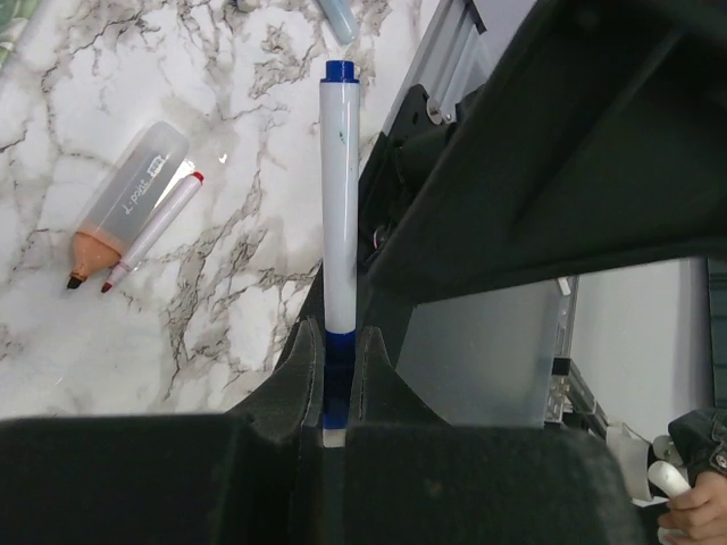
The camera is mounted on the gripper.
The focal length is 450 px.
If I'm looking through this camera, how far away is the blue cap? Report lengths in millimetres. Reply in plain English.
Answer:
It's roughly 96 mm from the lens.
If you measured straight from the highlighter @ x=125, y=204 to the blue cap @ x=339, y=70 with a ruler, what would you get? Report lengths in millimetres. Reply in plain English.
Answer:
Just about 174 mm.
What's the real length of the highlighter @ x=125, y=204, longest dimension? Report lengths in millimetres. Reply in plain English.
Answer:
Probably 102 mm.
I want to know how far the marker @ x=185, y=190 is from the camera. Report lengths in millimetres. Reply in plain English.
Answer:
Roughly 256 mm.
